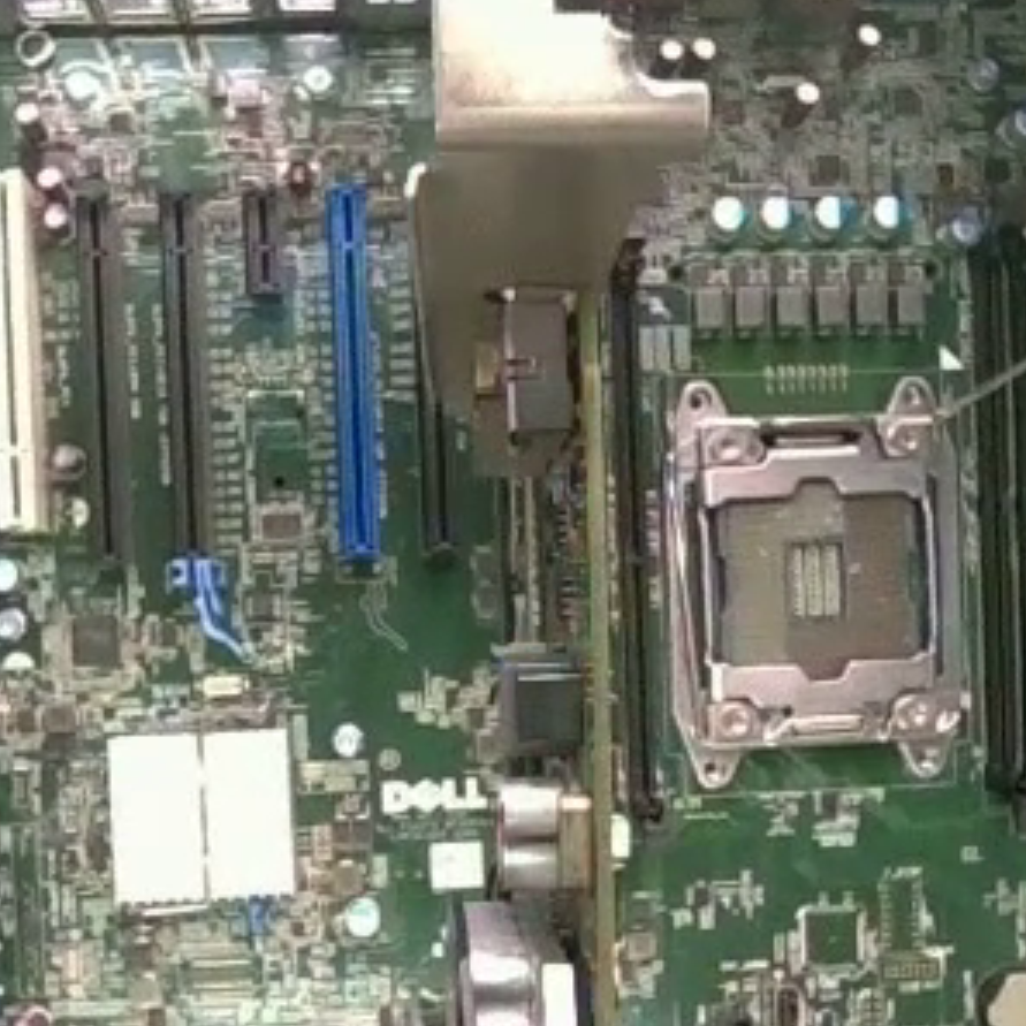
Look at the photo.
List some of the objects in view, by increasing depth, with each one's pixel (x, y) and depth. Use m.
1. black RAM slot: [105, 392]; 0.334 m
2. black RAM slot: [184, 316]; 0.335 m
3. blue PCIe slot: [347, 215]; 0.336 m
4. black RAM slot: [644, 803]; 0.343 m
5. silver CPU socket: [813, 561]; 0.347 m
6. black RAM slot: [993, 274]; 0.347 m

